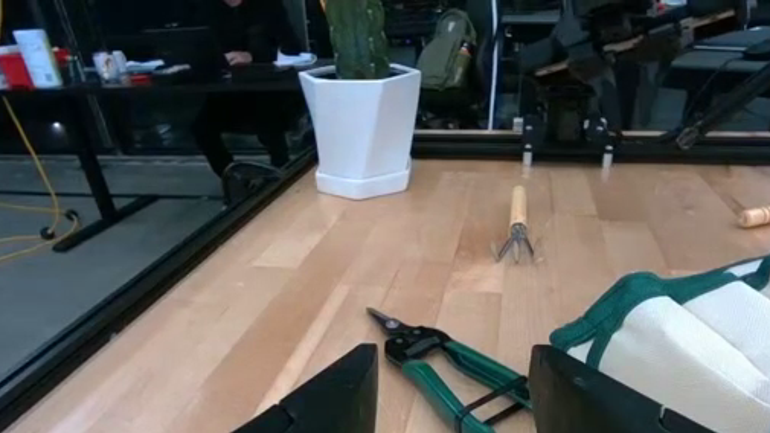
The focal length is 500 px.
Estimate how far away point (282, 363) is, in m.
0.35
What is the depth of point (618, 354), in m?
0.24
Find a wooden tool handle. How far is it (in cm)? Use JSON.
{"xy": [760, 215], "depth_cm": 49.8}
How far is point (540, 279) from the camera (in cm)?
43.3
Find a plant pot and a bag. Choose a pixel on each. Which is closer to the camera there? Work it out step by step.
Plant pot: at (363, 109), depth ≈ 55.8 cm
Bag: at (444, 58), depth ≈ 273.9 cm
Depths: 55.8 < 273.9
Closer to the camera: plant pot
